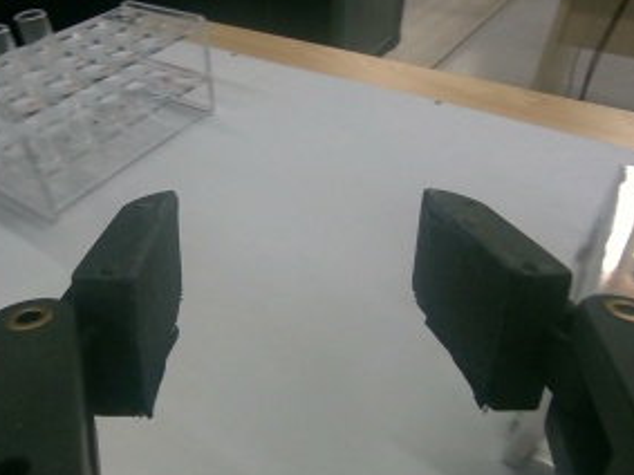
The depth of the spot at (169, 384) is 20 cm.
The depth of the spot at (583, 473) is 7 cm.
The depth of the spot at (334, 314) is 24 cm.
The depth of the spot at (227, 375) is 21 cm.
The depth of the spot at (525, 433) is 17 cm.
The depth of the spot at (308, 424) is 19 cm.
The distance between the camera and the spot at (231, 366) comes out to 21 cm.
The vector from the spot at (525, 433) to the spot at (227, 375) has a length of 11 cm.
